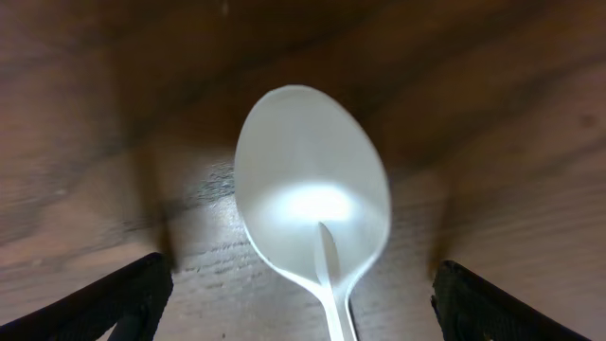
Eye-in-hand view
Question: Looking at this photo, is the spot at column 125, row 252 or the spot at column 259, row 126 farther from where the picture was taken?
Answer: spot at column 125, row 252

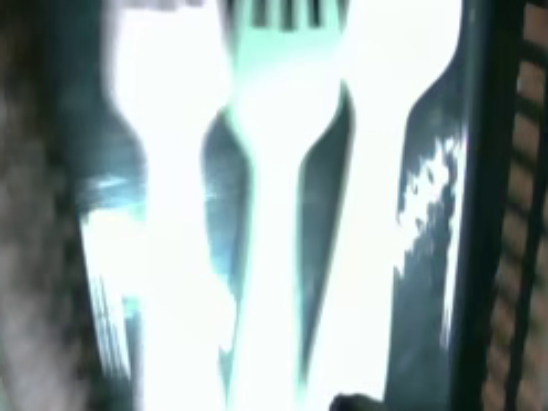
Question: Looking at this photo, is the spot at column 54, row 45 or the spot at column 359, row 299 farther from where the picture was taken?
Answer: spot at column 359, row 299

